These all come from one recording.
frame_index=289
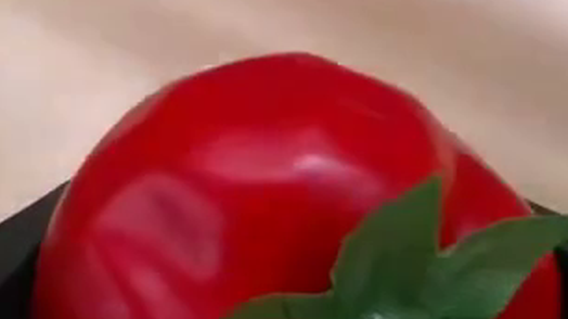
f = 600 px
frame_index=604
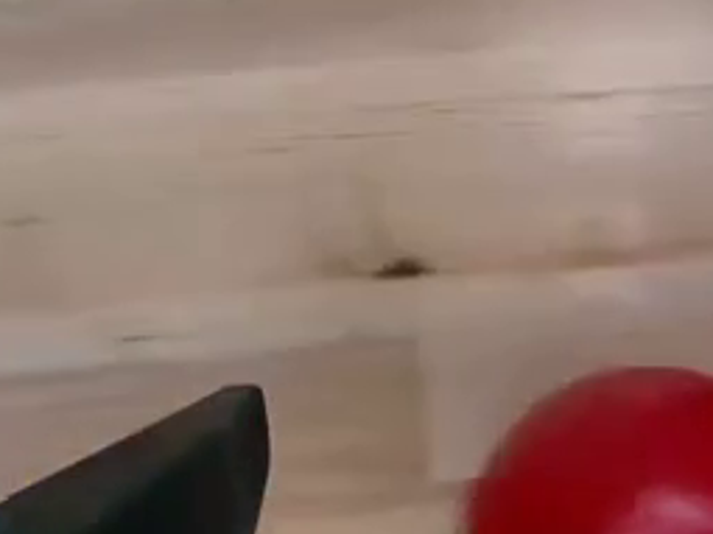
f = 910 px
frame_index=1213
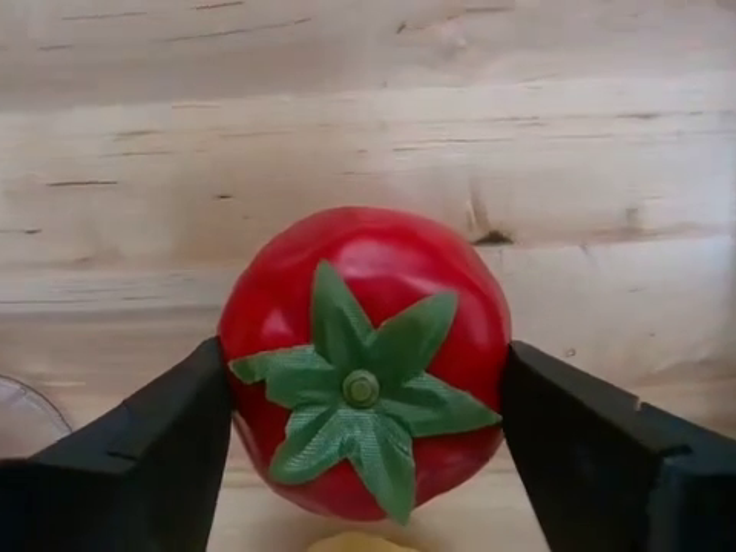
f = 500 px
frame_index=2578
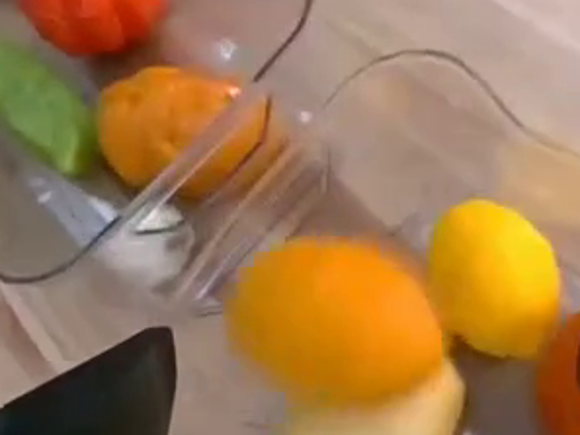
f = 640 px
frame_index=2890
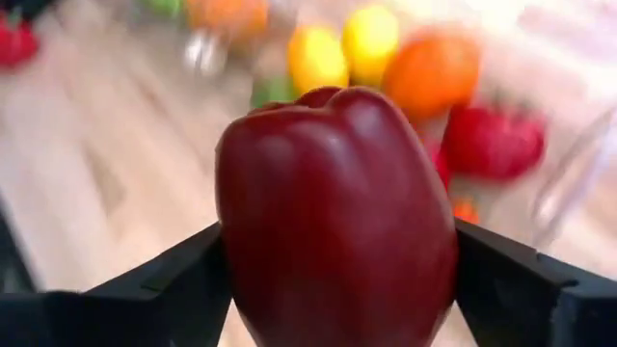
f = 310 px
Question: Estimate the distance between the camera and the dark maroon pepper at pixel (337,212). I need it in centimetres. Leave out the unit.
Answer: 6.2

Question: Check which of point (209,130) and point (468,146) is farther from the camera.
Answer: point (209,130)

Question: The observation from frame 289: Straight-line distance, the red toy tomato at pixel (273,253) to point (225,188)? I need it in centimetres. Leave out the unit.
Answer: 0.9

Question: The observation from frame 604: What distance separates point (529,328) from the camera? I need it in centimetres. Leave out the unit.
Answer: 19.1

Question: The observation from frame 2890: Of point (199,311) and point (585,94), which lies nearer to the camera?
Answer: point (199,311)

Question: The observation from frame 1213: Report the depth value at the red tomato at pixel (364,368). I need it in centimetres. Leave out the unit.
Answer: 9.0

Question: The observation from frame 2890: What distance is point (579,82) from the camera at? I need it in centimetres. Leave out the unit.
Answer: 26.8

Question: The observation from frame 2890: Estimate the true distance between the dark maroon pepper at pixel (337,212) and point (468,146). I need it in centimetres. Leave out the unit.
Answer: 19.5

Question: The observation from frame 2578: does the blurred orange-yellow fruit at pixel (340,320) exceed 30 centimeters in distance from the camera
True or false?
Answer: false

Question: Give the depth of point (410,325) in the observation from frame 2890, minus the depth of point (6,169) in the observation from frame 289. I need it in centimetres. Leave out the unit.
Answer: -21.7

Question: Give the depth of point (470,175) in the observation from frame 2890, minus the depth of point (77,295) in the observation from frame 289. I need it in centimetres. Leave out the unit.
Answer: 16.7

